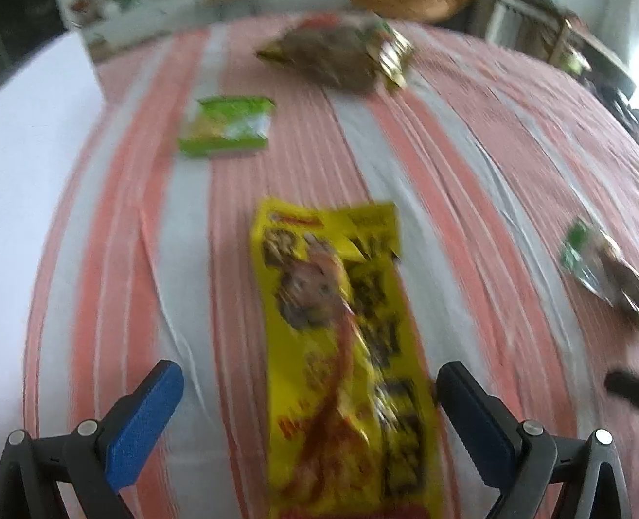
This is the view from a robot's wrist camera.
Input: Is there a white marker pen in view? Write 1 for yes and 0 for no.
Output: 0
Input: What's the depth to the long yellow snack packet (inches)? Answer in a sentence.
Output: The camera is 3.8 in from the long yellow snack packet.
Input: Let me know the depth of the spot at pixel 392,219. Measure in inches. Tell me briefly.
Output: Approximately 5.5 in.
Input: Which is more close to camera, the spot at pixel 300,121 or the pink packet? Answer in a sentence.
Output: The camera can't see the pink packet from here.
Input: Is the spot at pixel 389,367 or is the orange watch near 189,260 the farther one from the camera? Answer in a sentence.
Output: I can't answer that: there isn't an orange watch in the photo.
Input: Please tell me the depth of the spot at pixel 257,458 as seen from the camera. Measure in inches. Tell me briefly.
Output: Around 3.6 in.
